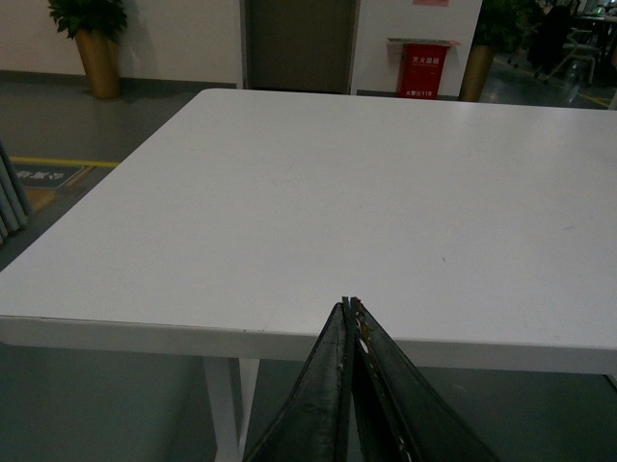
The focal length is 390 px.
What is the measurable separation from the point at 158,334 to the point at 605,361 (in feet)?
0.92

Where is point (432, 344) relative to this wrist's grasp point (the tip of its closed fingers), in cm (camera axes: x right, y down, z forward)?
(6.7, 4.5, 13.4)

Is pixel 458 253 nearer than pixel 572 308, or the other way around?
pixel 572 308

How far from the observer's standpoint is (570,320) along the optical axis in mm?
255

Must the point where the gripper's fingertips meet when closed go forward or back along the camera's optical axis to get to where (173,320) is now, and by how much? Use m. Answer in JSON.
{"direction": "forward", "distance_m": 0.135}

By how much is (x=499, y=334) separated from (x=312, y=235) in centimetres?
15.9

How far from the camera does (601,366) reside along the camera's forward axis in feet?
0.80

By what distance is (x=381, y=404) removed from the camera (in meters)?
0.07

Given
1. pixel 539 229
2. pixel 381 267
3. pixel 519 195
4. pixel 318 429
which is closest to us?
pixel 318 429

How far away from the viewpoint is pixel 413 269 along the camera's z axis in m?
0.29

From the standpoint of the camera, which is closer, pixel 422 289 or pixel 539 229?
pixel 422 289

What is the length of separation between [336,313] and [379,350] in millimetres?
15

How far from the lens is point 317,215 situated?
35.9 cm

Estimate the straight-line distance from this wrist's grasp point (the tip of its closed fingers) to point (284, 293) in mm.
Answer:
165

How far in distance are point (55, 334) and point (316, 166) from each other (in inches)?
12.22

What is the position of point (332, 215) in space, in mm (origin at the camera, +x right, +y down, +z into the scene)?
(22, -20, 360)

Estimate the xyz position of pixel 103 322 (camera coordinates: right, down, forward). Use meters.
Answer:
(-0.126, 0.053, 0.235)

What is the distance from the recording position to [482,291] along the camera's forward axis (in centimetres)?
27.6

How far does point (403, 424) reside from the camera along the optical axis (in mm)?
62

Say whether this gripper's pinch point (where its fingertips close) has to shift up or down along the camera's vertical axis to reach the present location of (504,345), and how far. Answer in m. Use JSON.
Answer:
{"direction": "down", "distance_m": 0.046}

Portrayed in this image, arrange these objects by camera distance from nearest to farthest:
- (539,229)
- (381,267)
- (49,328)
(49,328), (381,267), (539,229)

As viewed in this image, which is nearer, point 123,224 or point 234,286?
point 234,286

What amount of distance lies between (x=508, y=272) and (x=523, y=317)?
0.05 meters

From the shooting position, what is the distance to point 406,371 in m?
0.07

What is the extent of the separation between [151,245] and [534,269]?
30.4 centimetres

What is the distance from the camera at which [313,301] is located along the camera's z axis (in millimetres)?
258

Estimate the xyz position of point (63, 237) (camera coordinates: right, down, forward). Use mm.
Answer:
(-198, 0, 309)
